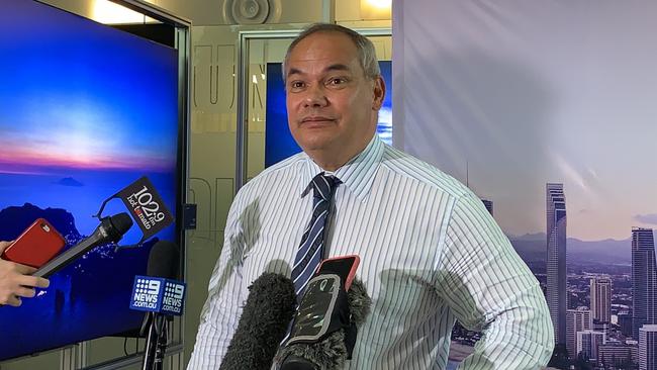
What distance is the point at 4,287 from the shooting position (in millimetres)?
1361

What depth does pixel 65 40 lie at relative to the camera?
101 inches

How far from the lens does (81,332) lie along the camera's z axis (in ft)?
9.02

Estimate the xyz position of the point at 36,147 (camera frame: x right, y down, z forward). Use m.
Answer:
(-1.02, -0.13, 2.43)

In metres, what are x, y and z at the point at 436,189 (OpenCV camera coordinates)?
(0.21, 0.01, 1.38)

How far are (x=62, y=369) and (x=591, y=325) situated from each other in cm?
214

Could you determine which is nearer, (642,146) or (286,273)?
(286,273)

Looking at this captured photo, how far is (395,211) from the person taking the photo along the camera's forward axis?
4.55 feet

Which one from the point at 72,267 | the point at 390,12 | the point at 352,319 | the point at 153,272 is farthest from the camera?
the point at 390,12

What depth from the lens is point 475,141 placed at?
2992 mm

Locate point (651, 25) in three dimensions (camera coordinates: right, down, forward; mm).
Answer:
(1267, -624, 2727)

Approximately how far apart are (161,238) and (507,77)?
171cm

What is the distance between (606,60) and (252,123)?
196 centimetres

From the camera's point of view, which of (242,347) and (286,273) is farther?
(286,273)

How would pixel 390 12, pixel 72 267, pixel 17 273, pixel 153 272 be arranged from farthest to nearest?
pixel 390 12, pixel 72 267, pixel 153 272, pixel 17 273

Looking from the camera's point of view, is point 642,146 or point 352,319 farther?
point 642,146

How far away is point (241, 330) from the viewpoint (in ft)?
3.33

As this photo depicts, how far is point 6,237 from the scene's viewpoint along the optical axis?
2.31 m

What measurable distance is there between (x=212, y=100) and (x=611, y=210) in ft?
7.38

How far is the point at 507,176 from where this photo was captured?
2945 mm

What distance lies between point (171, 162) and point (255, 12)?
122 centimetres

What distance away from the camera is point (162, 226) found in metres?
1.59

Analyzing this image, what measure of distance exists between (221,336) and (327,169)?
41 cm
